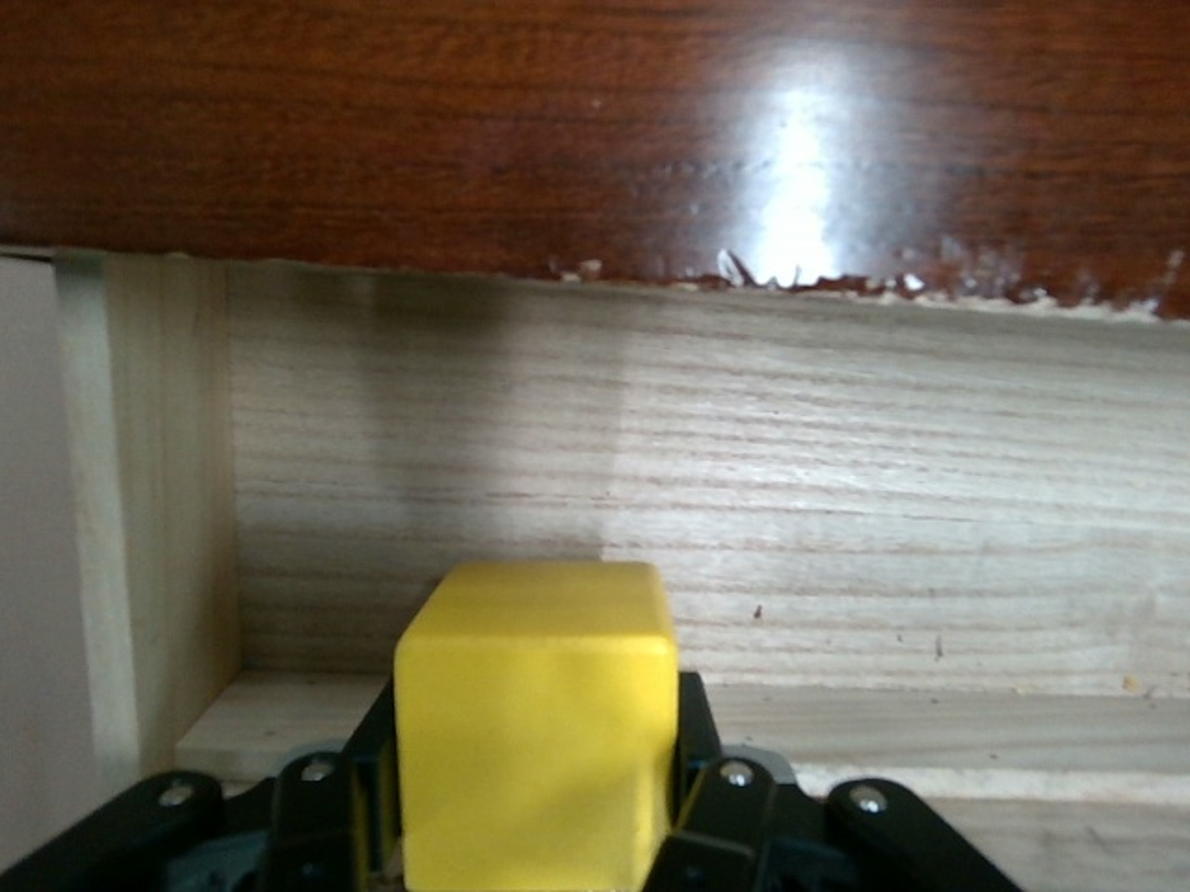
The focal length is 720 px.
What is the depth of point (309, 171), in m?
0.107
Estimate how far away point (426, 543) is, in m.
0.204
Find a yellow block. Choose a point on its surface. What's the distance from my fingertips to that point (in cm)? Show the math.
Where the fingertips would meet: pixel (552, 710), depth ≈ 16.4 cm
Yellow block: pixel (534, 668), depth ≈ 12.7 cm
Forward = object depth - fingertip depth = 12.7 - 16.4 = -3.7 cm
Right of the fingertips ≈ -0.1 cm
Down from the fingertips ≈ -2.1 cm
Total distance = sqrt(forward^2 + right^2 + down^2) = sqrt((-3.7)^2 + (-0.1)^2 + (-2.1)^2) = 4.3 cm
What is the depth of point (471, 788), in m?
0.130
